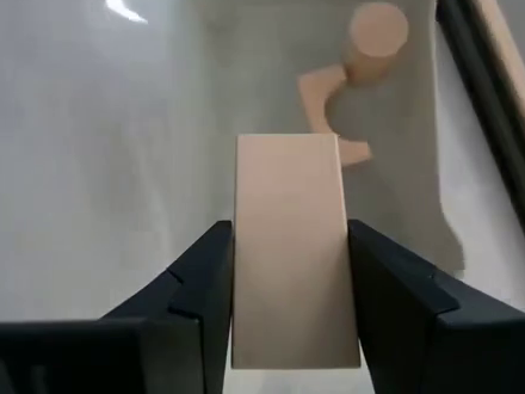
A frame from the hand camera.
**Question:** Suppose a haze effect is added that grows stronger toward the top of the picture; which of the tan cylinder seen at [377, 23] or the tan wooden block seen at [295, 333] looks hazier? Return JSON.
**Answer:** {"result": "the tan cylinder"}

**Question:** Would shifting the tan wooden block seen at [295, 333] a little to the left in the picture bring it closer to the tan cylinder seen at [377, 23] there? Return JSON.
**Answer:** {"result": "no"}

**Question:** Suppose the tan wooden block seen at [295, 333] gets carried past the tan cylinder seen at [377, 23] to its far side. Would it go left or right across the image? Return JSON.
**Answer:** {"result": "right"}

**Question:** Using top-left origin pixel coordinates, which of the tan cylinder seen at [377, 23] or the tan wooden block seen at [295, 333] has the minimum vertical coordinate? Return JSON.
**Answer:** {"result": "the tan cylinder"}

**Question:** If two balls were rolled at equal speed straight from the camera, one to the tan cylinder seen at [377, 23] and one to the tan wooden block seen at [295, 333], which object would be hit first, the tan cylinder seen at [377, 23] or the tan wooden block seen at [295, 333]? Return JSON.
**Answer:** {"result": "the tan wooden block"}

